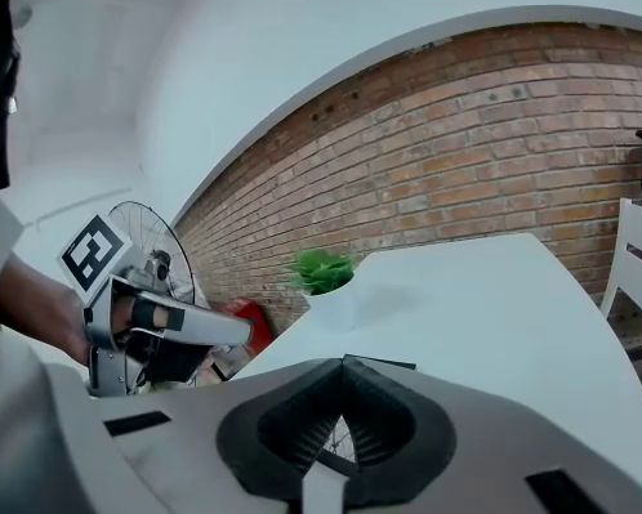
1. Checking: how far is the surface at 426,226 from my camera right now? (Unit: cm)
65.5 centimeters from the camera.
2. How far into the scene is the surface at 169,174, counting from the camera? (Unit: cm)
Depth: 147.9 centimeters.
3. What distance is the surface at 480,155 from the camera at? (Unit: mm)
Looks like 469 millimeters.
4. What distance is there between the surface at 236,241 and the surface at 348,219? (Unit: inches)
Around 37.6 inches.
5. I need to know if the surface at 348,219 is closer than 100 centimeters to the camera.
Yes
